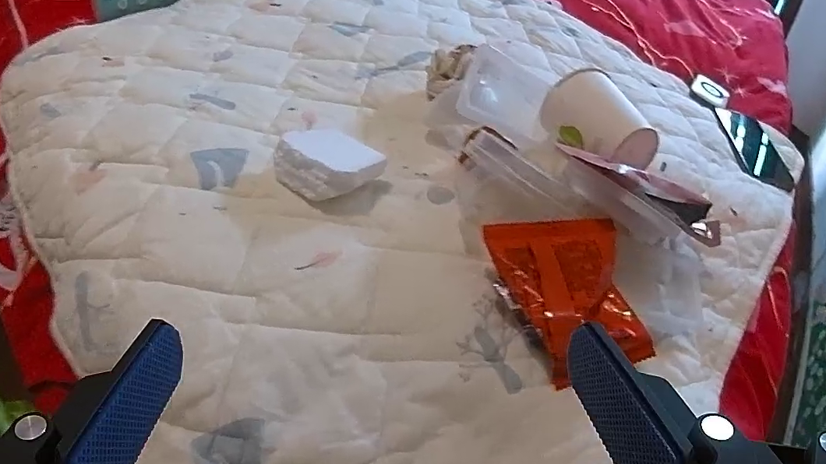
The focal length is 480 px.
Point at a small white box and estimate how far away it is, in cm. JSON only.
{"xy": [329, 162], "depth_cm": 30.4}
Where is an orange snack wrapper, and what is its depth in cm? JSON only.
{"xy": [559, 279], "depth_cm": 24.8}
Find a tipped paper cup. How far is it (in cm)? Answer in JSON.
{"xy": [594, 112], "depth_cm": 34.2}
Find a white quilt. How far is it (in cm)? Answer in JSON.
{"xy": [294, 311], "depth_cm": 25.2}
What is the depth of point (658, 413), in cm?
7.1
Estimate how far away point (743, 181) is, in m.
0.387
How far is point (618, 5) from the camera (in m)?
0.784
